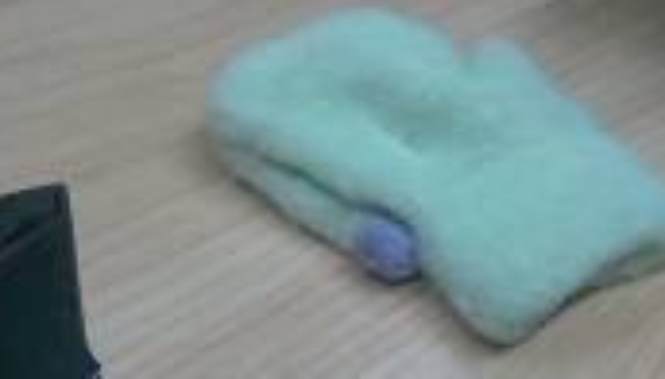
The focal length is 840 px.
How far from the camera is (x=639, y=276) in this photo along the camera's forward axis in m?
0.184

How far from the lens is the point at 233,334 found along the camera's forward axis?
17.6cm

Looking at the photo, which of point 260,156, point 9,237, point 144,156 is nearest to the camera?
point 9,237

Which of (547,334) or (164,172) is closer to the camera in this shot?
(547,334)

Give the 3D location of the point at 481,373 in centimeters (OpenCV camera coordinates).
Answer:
(3.0, 3.6, 16.4)

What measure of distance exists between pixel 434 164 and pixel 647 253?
2.03 inches

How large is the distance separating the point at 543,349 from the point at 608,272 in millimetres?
27

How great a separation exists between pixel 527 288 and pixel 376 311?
3.4 centimetres

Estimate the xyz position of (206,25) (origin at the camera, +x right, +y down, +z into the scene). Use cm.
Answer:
(-4.2, -5.6, 29.0)

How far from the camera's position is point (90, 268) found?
193 mm

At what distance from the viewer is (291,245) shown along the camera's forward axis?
0.647ft

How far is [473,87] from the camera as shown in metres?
0.215

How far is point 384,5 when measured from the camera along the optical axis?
300 mm

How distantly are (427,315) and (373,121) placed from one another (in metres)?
0.051

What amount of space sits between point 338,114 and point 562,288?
71 millimetres

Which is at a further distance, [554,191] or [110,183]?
[110,183]

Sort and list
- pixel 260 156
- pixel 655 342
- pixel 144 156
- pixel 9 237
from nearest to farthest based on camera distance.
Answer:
1. pixel 9 237
2. pixel 655 342
3. pixel 260 156
4. pixel 144 156

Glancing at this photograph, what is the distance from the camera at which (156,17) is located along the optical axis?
29.7 cm

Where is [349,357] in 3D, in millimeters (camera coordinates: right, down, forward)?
(4, 34, 169)

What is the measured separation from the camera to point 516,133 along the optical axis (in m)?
0.197

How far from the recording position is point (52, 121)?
0.801ft

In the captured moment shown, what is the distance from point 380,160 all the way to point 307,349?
47 mm

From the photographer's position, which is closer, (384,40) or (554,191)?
(554,191)
